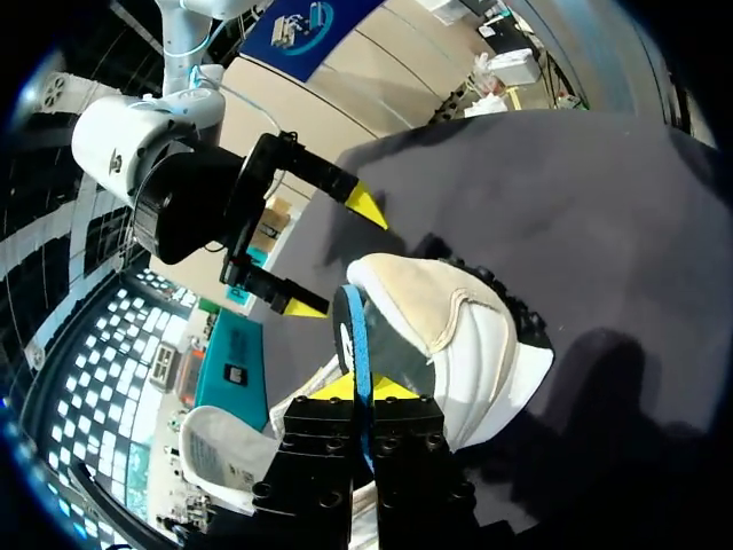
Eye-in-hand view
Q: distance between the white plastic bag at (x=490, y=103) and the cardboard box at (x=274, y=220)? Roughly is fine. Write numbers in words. One hundred sixty-seven centimetres
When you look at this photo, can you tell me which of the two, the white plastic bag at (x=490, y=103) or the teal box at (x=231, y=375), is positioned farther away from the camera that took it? The white plastic bag
